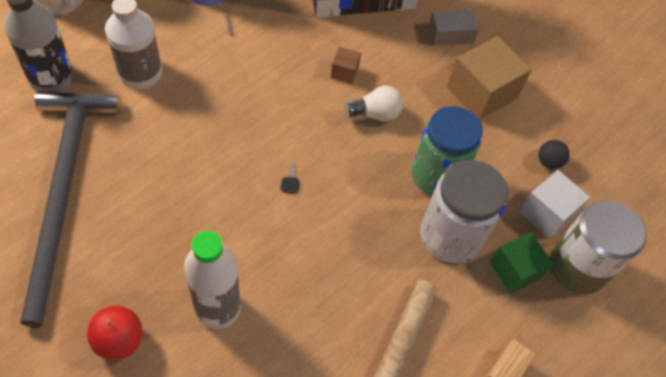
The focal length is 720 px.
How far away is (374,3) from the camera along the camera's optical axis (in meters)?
1.09

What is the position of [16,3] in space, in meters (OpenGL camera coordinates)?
(-0.384, 0.224, -0.861)

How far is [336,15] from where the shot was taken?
1097 mm

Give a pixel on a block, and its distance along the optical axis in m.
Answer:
[509,368], 0.811 m

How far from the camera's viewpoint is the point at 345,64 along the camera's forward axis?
1010mm

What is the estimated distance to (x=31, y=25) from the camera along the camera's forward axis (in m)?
0.89

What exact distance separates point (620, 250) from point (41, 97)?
0.74m

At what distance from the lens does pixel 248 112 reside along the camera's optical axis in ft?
3.27

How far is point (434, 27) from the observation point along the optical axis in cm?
106.7

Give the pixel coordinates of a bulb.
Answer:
(375, 105)

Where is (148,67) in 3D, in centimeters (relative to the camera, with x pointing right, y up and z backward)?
(-25.0, 16.5, -97.4)

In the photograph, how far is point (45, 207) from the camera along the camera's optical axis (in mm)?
878

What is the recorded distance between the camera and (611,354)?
863mm

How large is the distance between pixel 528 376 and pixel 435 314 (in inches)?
4.89
